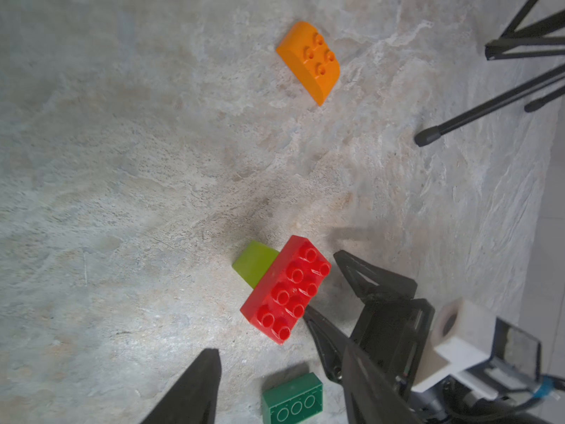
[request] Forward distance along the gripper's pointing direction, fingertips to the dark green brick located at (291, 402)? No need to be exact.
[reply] 7 centimeters
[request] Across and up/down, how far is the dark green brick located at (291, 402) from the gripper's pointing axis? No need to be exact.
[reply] right 1 centimeter, down 17 centimeters
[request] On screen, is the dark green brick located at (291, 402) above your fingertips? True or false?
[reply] false
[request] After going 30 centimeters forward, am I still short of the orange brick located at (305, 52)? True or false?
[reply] false
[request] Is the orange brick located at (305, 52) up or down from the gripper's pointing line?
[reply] up
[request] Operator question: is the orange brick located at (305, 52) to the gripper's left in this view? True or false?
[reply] false
